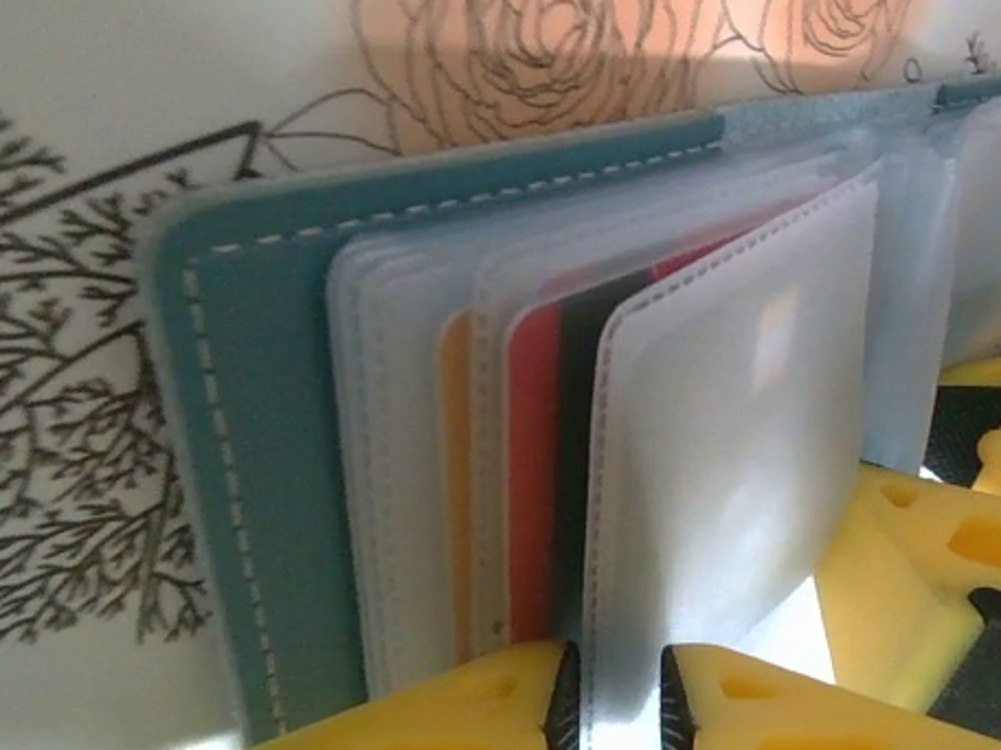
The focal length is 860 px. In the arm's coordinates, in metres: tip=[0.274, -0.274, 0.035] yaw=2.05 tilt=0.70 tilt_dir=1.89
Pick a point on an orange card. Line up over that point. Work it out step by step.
Orange card: pixel (457, 501)
Where the gripper would land: (608, 665)
Offset right in the picture ≈ -0.011 m
Offset up in the picture ≈ 0.026 m
Picture right, in the arm's axes = (cos(yaw), sin(yaw)) = (cos(2.05), sin(2.05)) = (-0.461, 0.887)
Picture up, in the arm's axes = (-sin(yaw), cos(yaw)) = (-0.887, -0.461)
Move = offset right × picture right + offset up × picture up = -0.011 × (-0.461, 0.887) + 0.026 × (-0.887, -0.461) = (-0.018, -0.022) m
Target = tip + move = (0.274, -0.274) + (-0.018, -0.022) = (0.256, -0.296) m
Length of the move = √((-0.018)² + (-0.022)²) = 0.028 m
Already lined up (within 0.02 m)? 0.028 ≥ 0.02, so no
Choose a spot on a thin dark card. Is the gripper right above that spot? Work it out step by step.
Thin dark card: pixel (582, 435)
Where the gripper would land: (608, 665)
Offset right in the picture ≈ 0.002 m
Offset up in the picture ≈ 0.029 m
Picture right, in the arm's axes = (cos(yaw), sin(yaw)) = (cos(2.05), sin(2.05)) = (-0.461, 0.887)
Picture up, in the arm's axes = (-sin(yaw), cos(yaw)) = (-0.887, -0.461)
Move = offset right × picture right + offset up × picture up = 0.002 × (-0.461, 0.887) + 0.029 × (-0.887, -0.461) = (-0.027, -0.012) m
Target = tip + move = (0.274, -0.274) + (-0.027, -0.012) = (0.247, -0.286) m
Length of the move = √((-0.027)² + (-0.012)²) = 0.030 m
Lined up (within 0.02 m)? 0.030 ≥ 0.02, so no
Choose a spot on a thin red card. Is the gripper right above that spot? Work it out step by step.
Thin red card: pixel (530, 476)
Where the gripper would land: (608, 665)
Offset right in the picture ≈ -0.005 m
Offset up in the picture ≈ 0.027 m
Picture right, in the arm's axes = (cos(yaw), sin(yaw)) = (cos(2.05), sin(2.05)) = (-0.461, 0.887)
Picture up, in the arm's axes = (-sin(yaw), cos(yaw)) = (-0.887, -0.461)
Move = offset right × picture right + offset up × picture up = -0.005 × (-0.461, 0.887) + 0.027 × (-0.887, -0.461) = (-0.022, -0.017) m
Target = tip + move = (0.274, -0.274) + (-0.022, -0.017) = (0.252, -0.291) m
Length of the move = √((-0.022)² + (-0.017)²) = 0.028 m
Lined up (within 0.02 m)? 0.028 ≥ 0.02, so no
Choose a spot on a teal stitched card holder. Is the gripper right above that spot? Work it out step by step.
Teal stitched card holder: pixel (260, 457)
Where the gripper would land: (608, 665)
Offset right in the picture ≈ -0.026 m
Offset up in the picture ≈ 0.035 m
Picture right, in the arm's axes = (cos(yaw), sin(yaw)) = (cos(2.05), sin(2.05)) = (-0.461, 0.887)
Picture up, in the arm's axes = (-sin(yaw), cos(yaw)) = (-0.887, -0.461)
Move = offset right × picture right + offset up × picture up = -0.026 × (-0.461, 0.887) + 0.035 × (-0.887, -0.461) = (-0.019, -0.039) m
Target = tip + move = (0.274, -0.274) + (-0.019, -0.039) = (0.255, -0.313) m
Length of the move = √((-0.019)² + (-0.039)²) = 0.043 m
Lined up (within 0.02 m)? 0.043 ≥ 0.02, so no
